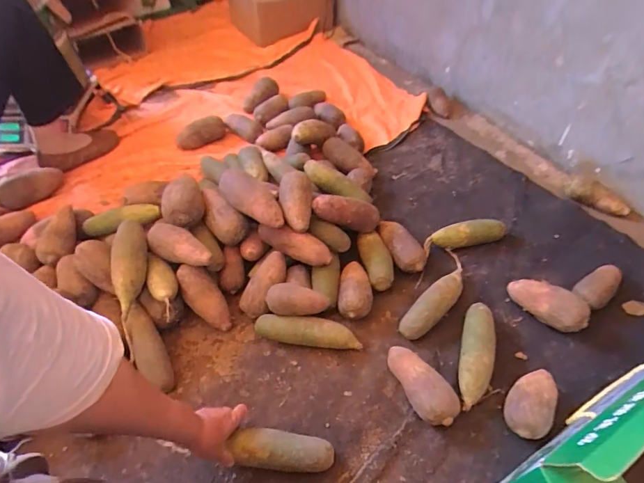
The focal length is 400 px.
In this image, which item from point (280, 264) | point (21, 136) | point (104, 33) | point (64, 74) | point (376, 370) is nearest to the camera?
point (376, 370)

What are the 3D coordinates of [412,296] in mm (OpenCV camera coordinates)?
(194, 117, 857)

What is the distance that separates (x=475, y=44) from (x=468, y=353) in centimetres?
88.4

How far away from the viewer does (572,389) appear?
73.0 centimetres

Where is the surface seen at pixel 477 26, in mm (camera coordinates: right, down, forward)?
(430, -593, 1103)

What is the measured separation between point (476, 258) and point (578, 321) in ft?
0.76

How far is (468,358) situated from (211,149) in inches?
33.83

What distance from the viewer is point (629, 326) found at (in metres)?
0.80

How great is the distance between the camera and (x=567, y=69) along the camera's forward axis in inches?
37.08

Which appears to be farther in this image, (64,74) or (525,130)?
(525,130)

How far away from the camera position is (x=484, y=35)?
43.69 inches

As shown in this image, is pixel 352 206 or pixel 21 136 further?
pixel 21 136

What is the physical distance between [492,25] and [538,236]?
58.3cm

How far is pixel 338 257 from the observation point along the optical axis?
2.873 feet

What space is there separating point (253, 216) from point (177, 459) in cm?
44.9

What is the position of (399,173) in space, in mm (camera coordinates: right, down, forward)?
(216, -188, 1108)

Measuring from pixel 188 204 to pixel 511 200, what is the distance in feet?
2.56

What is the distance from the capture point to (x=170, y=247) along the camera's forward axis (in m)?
0.76

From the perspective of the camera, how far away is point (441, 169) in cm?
112.8

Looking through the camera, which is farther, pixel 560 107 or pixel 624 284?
pixel 560 107

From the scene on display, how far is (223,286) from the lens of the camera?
0.84 m

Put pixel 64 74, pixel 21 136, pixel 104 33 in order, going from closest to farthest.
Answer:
1. pixel 64 74
2. pixel 21 136
3. pixel 104 33

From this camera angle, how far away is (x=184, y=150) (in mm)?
1101
